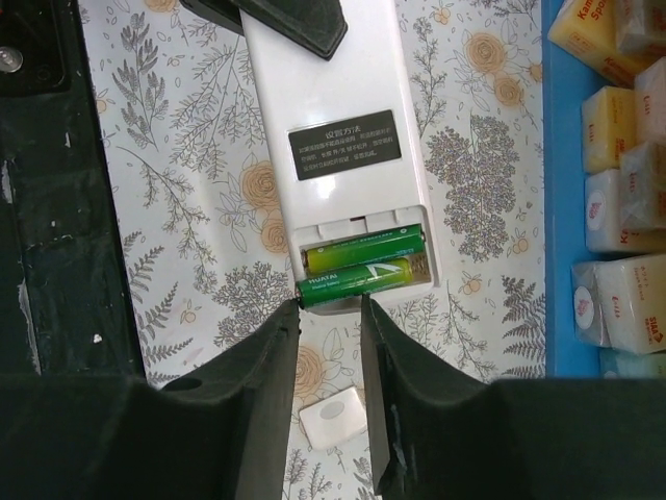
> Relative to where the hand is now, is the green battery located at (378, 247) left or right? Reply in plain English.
For alignment with the green battery located at (378, 247), the direction of travel is right.
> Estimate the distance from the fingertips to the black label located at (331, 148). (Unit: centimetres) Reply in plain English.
Straight-line range from the fingertips to the black label located at (331, 148): 5.6 cm.
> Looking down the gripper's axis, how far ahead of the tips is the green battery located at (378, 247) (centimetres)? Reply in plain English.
Along the gripper's pointing direction, the green battery located at (378, 247) lies ahead of the fingertips by 1.5 cm.
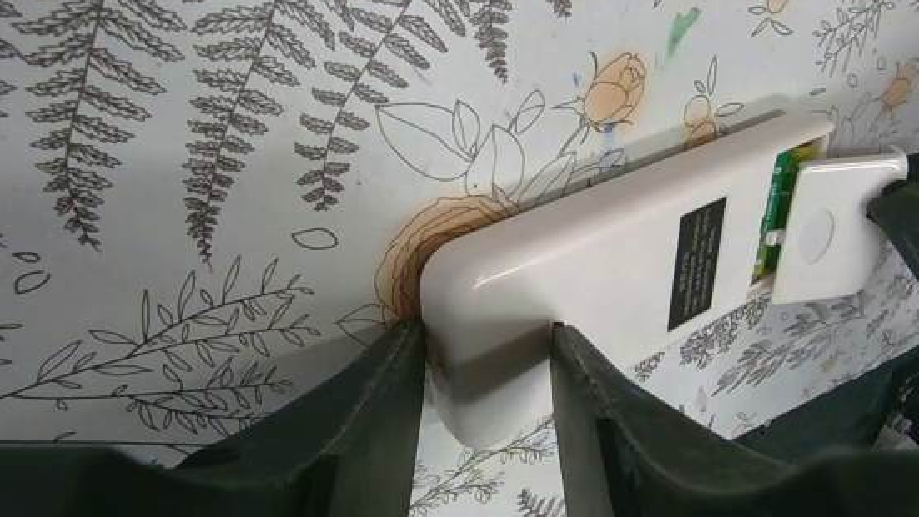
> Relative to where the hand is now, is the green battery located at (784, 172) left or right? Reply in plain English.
For alignment with the green battery located at (784, 172), the direction of travel is right.
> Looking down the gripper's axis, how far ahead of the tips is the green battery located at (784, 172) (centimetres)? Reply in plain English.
Along the gripper's pointing direction, the green battery located at (784, 172) lies ahead of the fingertips by 5.2 cm.
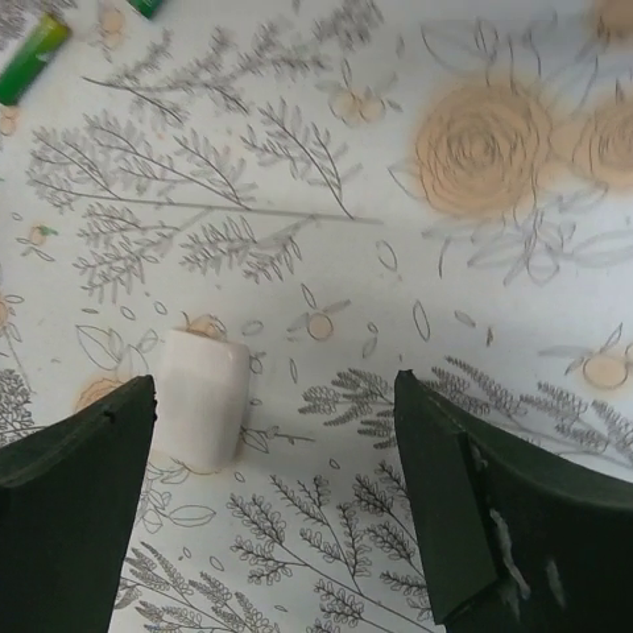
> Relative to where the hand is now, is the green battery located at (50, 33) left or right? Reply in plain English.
For alignment with the green battery located at (50, 33), the direction of travel is left.
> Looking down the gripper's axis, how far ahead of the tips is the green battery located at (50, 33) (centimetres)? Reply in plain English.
Along the gripper's pointing direction, the green battery located at (50, 33) lies ahead of the fingertips by 14.2 cm.
